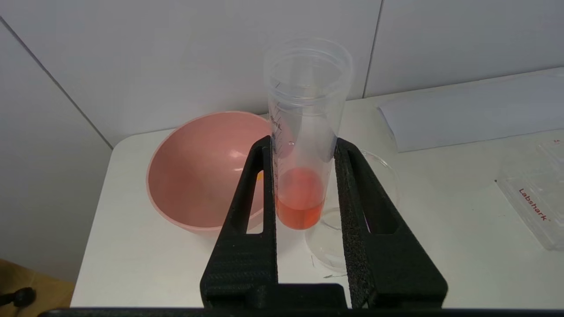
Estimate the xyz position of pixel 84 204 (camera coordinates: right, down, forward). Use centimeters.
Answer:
(-37.8, 9.2, 54.6)

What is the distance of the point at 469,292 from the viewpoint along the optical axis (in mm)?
270

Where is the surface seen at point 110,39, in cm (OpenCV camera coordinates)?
(-18.7, -13.0, 31.3)

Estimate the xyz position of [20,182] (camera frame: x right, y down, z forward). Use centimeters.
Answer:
(-42.6, 4.3, 46.4)

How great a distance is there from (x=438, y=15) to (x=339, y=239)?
0.304 m

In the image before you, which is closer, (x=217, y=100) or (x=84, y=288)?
(x=84, y=288)

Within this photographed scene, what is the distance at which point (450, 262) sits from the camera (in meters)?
0.288

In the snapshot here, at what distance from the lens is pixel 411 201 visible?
0.331m

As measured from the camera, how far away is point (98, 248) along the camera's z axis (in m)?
0.328

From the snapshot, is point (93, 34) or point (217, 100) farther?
point (217, 100)

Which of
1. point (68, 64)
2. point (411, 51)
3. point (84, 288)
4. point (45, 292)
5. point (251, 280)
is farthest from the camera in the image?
point (45, 292)

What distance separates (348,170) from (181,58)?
30.8 cm

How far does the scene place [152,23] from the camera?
1.011 ft

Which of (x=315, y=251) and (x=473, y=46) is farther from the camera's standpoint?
(x=473, y=46)

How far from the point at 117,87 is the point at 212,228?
239 millimetres

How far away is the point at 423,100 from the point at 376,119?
0.263 feet

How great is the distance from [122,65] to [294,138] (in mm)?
318

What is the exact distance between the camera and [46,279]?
1097 millimetres

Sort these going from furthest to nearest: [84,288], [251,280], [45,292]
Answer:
[45,292] > [84,288] > [251,280]

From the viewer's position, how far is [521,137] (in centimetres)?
37.3

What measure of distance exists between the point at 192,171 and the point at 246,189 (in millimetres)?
267

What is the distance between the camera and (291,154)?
4.53 inches

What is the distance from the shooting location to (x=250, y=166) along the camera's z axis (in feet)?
0.361
